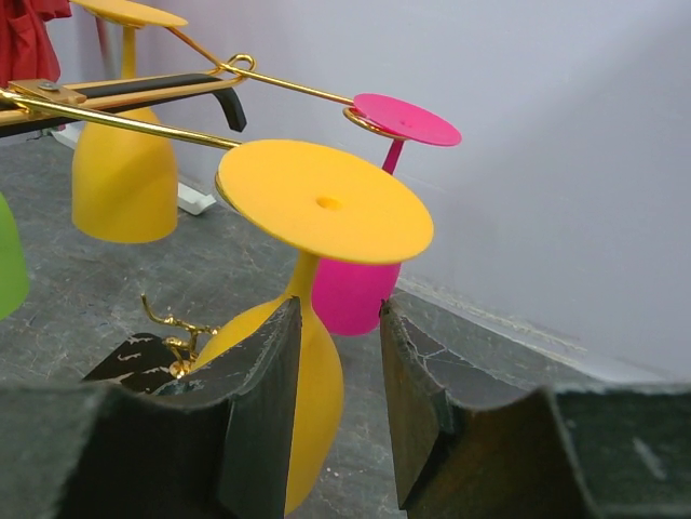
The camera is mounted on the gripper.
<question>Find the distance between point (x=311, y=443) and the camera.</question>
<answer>184 mm</answer>
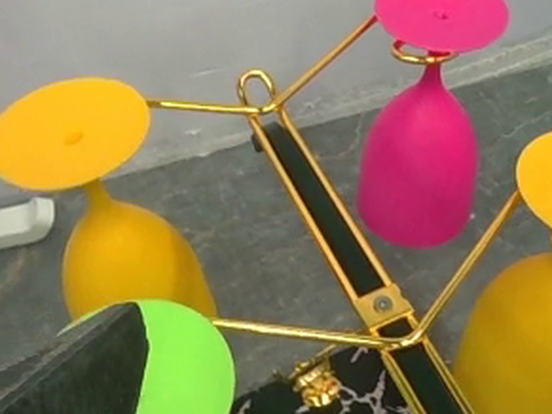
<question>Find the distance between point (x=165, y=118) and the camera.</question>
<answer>701 mm</answer>
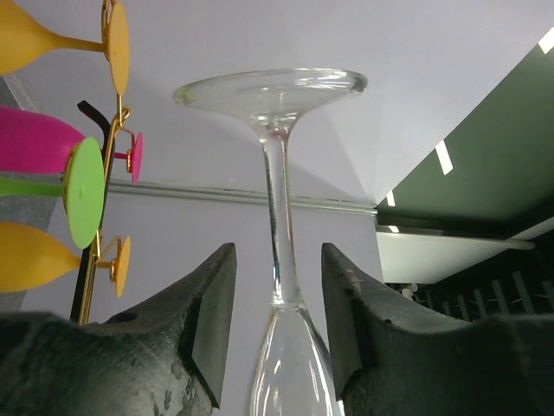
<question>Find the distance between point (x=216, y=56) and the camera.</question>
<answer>597 mm</answer>
